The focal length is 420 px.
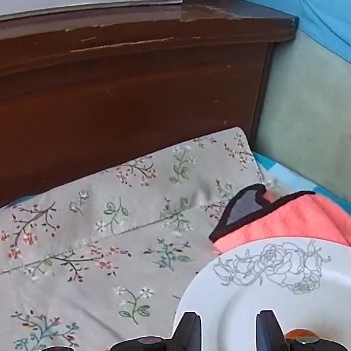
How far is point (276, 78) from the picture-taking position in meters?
0.514

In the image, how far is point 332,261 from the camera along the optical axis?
0.324m

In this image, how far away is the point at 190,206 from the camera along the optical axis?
0.422 metres

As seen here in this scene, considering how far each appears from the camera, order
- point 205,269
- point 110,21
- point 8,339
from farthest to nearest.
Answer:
point 110,21 > point 205,269 > point 8,339

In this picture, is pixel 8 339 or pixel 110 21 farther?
pixel 110 21

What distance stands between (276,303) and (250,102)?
11.24 inches

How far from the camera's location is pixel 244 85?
19.17 inches

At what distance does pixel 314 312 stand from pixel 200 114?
255 millimetres

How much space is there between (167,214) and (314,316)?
0.173m

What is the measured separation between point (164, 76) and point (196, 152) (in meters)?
0.091

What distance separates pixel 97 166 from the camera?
407 mm

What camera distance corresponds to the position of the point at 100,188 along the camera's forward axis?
0.376 meters

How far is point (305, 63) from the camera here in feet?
1.552

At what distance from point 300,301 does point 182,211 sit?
0.156 meters

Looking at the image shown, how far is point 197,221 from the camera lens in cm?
40.3

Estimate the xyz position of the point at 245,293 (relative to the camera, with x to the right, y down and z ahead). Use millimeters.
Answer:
(51, 88, 303)

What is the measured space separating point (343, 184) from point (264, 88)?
156 mm

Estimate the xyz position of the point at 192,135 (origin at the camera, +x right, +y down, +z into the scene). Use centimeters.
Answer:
(1.9, -4.5, 47.3)

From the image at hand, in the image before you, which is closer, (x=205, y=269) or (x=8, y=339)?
(x=8, y=339)

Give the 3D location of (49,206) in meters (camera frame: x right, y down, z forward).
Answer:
(-0.107, 0.025, 0.346)

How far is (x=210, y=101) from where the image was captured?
0.465 metres

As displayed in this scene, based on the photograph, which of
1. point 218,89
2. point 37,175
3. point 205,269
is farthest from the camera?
point 218,89
